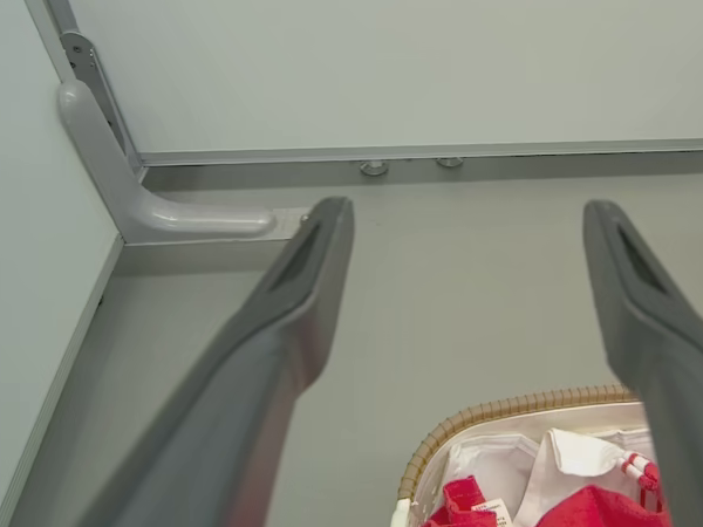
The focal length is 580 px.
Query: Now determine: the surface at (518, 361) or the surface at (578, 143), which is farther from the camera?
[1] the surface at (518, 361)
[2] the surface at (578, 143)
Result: 2
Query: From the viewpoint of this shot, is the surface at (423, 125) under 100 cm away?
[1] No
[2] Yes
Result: 2
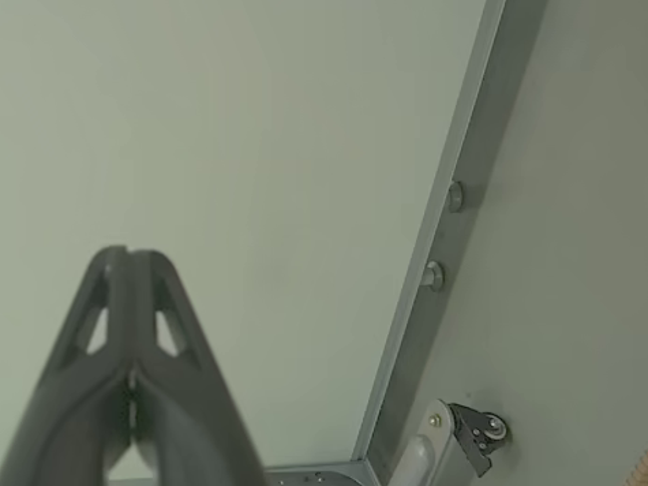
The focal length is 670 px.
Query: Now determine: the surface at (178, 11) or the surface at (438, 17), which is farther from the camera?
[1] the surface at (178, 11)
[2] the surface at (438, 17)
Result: 2
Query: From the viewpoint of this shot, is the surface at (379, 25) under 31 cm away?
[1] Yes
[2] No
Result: 2
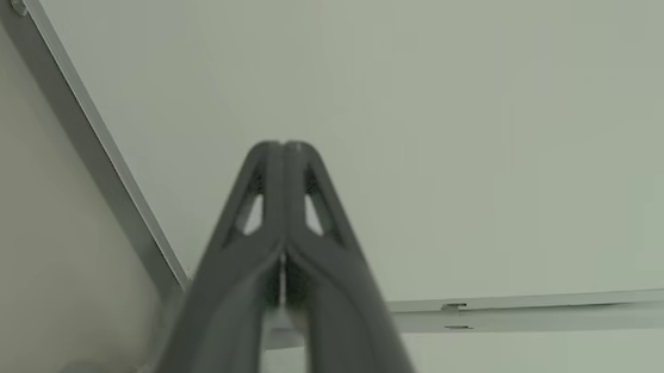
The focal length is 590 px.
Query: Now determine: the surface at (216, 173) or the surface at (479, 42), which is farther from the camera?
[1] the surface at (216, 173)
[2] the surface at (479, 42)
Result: 1
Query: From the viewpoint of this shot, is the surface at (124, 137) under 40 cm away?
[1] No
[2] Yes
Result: 1
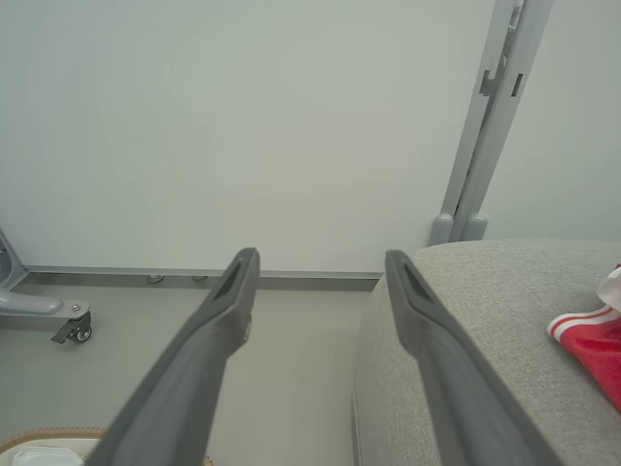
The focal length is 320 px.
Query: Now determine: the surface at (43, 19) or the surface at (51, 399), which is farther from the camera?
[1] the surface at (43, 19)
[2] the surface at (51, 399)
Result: 2
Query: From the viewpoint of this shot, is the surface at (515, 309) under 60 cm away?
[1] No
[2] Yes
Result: 2
